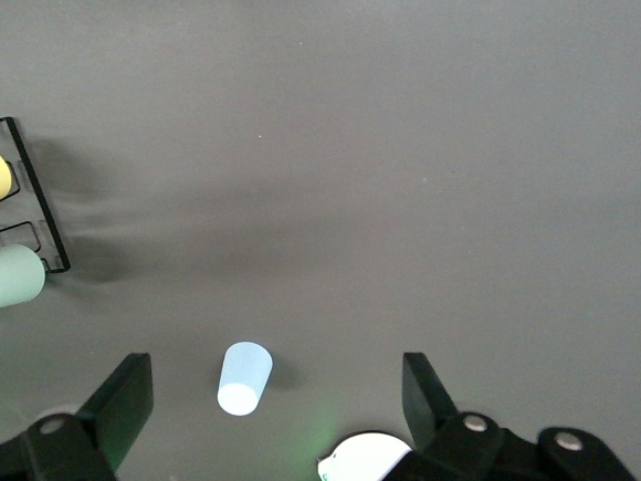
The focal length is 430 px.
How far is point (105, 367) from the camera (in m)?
0.70
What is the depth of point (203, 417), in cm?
72.3
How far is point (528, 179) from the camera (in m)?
0.54
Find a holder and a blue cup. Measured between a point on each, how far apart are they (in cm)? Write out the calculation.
Holder: at (34, 205), depth ~ 60.1 cm
Blue cup: at (244, 377), depth ~ 59.1 cm
Offset across the image ~ 38.3 cm
Depth offset = 60.1 - 59.1 = 1.0 cm
Straight-line distance = sqrt(offset across the image**2 + depth offset**2) = sqrt(38.3**2 + 1.0**2) = 38.3 cm
